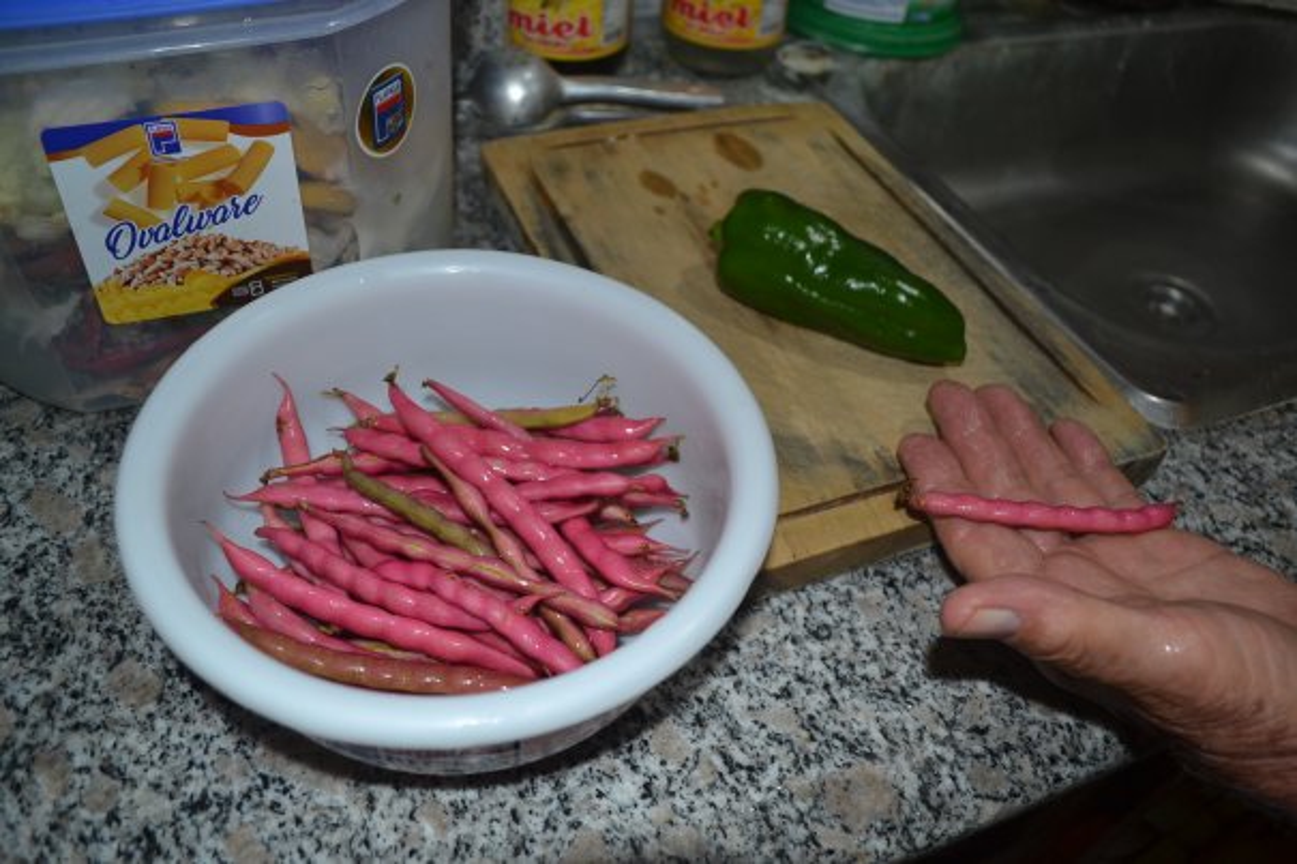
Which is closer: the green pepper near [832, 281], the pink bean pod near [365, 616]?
the pink bean pod
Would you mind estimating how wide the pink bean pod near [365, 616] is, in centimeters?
~1.1 cm
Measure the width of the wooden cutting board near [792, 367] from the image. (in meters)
~0.209 m
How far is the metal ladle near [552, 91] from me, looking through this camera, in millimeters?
~811 mm
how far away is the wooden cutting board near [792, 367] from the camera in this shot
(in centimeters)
~67.6 cm
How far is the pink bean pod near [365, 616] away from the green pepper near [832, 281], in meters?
~0.288 m
